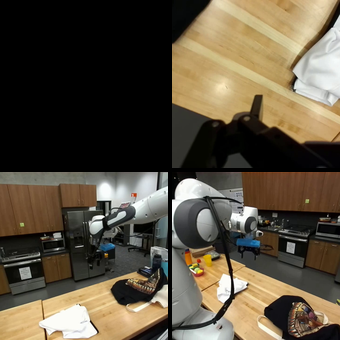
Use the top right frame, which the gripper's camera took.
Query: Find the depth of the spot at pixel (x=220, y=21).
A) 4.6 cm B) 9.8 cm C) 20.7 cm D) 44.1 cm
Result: D
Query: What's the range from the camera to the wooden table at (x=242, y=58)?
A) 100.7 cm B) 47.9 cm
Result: B
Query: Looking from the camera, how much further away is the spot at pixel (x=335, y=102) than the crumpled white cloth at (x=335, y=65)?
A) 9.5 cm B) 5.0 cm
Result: A
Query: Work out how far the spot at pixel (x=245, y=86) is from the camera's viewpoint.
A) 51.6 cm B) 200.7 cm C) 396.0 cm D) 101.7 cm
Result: A
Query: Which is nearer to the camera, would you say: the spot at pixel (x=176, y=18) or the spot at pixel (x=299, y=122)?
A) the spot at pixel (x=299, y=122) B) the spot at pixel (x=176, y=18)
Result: B
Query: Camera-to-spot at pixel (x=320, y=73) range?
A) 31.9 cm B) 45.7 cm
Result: B
